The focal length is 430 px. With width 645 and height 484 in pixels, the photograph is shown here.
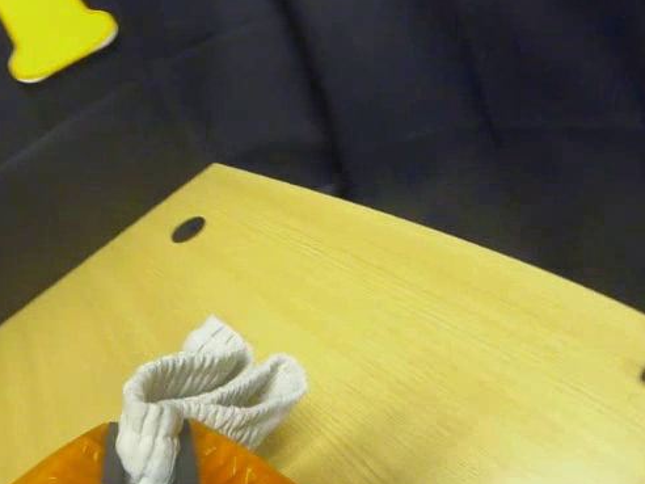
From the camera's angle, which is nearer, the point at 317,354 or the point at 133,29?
the point at 317,354

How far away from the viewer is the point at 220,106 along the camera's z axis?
65.4 cm

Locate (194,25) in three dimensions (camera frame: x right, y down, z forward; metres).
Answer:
(-0.164, -0.384, 0.555)

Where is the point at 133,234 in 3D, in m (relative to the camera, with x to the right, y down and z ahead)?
(-0.294, -0.015, 0.607)

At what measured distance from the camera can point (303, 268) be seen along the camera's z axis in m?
0.44

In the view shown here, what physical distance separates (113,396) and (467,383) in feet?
1.08

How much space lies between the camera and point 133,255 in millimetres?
557

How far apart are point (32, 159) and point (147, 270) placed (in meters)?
0.25

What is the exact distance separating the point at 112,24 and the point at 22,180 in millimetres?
291

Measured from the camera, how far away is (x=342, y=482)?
9.86 inches

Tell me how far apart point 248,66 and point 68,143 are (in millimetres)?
316

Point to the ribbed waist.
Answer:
(209,386)

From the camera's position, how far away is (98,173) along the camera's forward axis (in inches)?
21.77

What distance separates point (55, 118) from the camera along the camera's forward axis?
0.47 meters

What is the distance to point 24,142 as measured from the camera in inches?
17.58

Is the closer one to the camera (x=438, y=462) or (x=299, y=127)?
(x=438, y=462)

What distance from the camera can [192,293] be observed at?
1.507ft

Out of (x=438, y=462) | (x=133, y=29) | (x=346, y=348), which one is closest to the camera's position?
(x=438, y=462)
